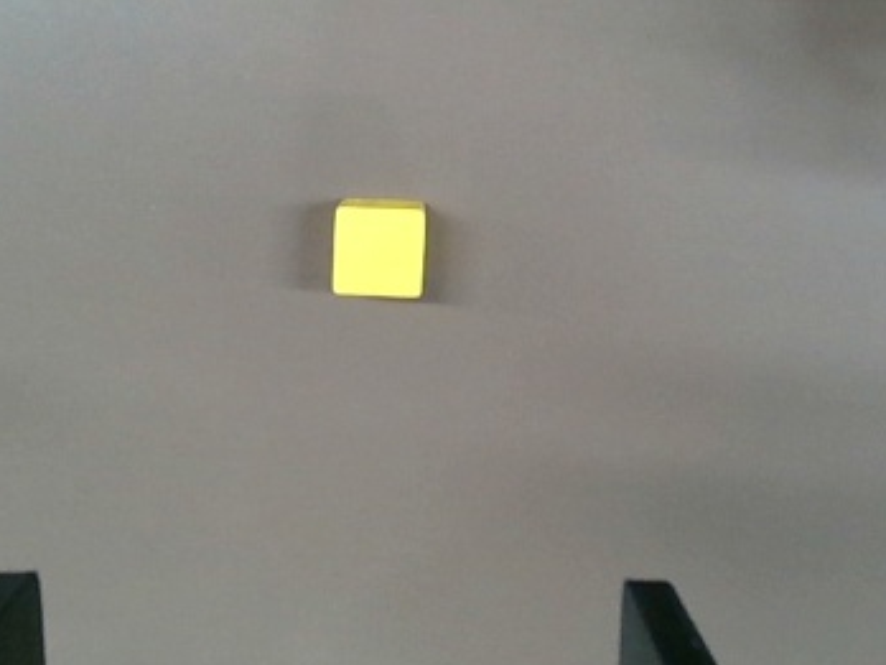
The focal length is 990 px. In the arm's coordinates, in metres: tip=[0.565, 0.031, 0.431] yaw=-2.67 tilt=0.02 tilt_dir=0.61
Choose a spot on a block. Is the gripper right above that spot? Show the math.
Block: pixel (378, 250)
Going straight down, the gripper lands at: (395, 271)
Gap right in the image ≈ -0.010 m
Gap up in the image ≈ 0.012 m
Image right, in the arm's axes = (cos(yaw), sin(yaw)) = (cos(-2.67), sin(-2.67)) = (-0.891, -0.454)
Image up, in the arm's axes = (-sin(yaw), cos(yaw)) = (0.454, -0.891)
Move = gap right · image right + gap up · image up = -0.010 · (-0.891, -0.454) + 0.012 · (0.454, -0.891) = (0.014, -0.006) m
Target = tip + move = (0.565, 0.031) + (0.014, -0.006) = (0.579, 0.025) m
Length of the move = √(0.014² + (-0.006)²) = 0.015 m
Lined up (within 0.02 m)? 0.015 < 0.02, so yes
